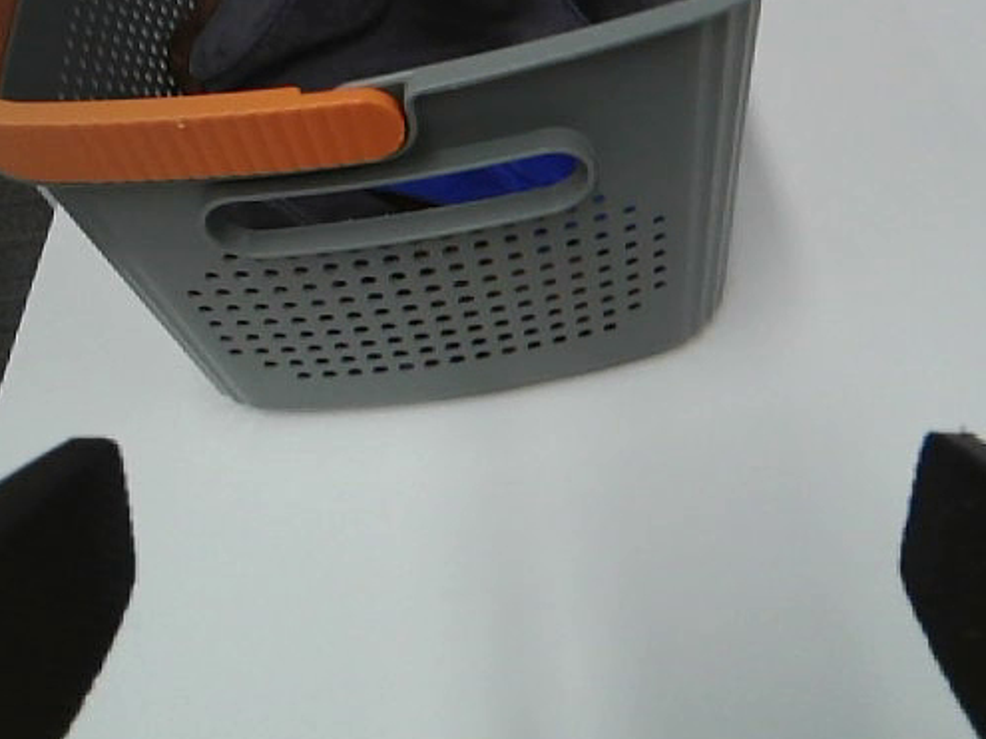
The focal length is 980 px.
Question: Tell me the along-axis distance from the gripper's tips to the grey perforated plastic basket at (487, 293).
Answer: 22.6 cm

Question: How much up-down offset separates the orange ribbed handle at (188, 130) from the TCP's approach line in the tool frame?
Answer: 0.8 cm up

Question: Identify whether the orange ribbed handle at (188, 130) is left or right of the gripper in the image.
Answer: left

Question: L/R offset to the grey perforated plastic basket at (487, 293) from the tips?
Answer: 0.9 cm left

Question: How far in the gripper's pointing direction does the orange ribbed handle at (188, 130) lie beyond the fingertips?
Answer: 15.8 cm

